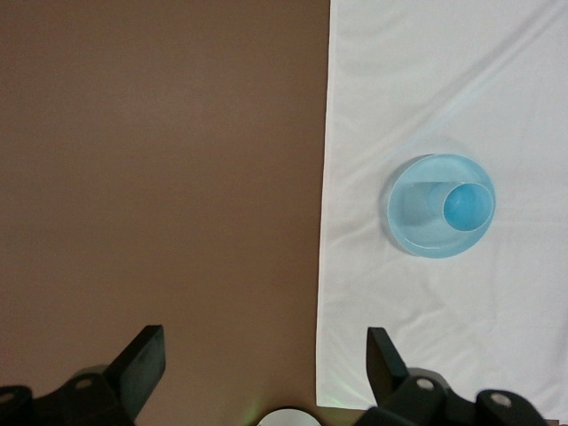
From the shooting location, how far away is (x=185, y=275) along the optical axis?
25.42 inches

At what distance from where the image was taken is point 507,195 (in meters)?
0.596

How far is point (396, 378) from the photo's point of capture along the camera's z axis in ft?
0.373

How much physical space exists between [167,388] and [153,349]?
2.199ft

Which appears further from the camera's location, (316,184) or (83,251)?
(83,251)

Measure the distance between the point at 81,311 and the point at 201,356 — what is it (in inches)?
9.91

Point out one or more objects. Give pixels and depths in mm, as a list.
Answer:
- cup [467,205]: 556 mm
- plate [417,213]: 601 mm

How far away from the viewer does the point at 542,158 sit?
58.0cm

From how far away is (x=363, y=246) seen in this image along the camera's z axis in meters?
0.623

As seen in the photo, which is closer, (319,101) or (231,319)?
(319,101)

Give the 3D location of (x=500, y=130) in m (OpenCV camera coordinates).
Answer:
(0.357, -0.144, 0.571)

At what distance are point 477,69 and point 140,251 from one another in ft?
2.158

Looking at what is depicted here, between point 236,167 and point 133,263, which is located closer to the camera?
point 236,167

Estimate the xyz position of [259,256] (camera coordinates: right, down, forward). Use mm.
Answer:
(-50, 74, 633)

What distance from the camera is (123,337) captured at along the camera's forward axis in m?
0.681

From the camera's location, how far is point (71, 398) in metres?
0.098

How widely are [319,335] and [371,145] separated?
0.371 m

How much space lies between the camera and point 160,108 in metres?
0.576
